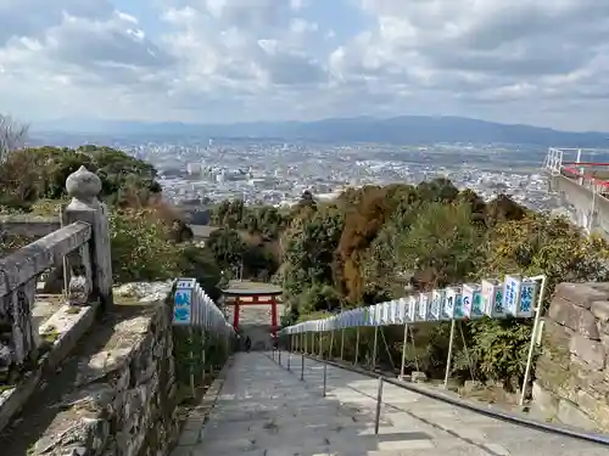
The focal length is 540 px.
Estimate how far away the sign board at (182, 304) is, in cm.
561.7
